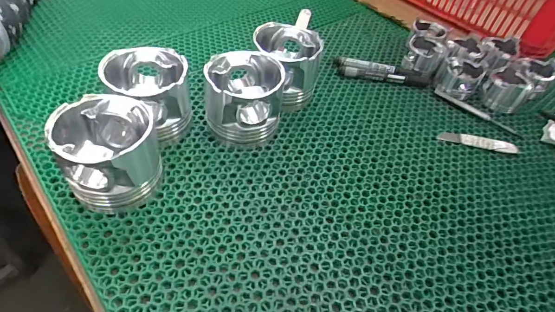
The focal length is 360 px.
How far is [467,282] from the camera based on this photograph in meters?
0.369

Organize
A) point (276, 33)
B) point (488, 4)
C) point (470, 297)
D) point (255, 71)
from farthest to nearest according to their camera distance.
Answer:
point (488, 4) > point (276, 33) > point (255, 71) > point (470, 297)

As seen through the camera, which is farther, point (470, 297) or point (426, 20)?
point (426, 20)

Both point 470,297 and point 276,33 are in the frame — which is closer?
point 470,297

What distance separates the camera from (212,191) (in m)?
0.412

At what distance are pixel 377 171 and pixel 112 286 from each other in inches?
12.65

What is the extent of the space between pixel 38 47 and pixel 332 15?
512 mm

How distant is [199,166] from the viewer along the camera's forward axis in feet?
1.426

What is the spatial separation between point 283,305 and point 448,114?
0.379 m

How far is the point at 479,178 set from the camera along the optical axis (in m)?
0.462

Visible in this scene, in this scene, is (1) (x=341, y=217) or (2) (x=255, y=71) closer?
(1) (x=341, y=217)

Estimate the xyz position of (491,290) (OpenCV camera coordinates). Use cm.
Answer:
(21.6, 13.6, 36.4)

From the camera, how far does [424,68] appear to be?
1.930ft

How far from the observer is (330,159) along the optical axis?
18.23 inches

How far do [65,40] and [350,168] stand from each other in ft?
1.596

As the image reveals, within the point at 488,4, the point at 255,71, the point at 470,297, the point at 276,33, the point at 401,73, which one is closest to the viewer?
the point at 470,297

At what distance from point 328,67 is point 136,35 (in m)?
0.326

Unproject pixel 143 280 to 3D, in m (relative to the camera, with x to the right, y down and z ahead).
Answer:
(-0.126, 0.118, 0.340)

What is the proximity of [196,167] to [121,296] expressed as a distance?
0.527 feet

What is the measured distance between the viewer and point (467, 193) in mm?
444

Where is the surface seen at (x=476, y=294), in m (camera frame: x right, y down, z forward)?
(0.200, 0.139, 0.363)

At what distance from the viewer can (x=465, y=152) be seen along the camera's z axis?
0.488 metres

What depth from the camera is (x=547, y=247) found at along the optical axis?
40.3 centimetres
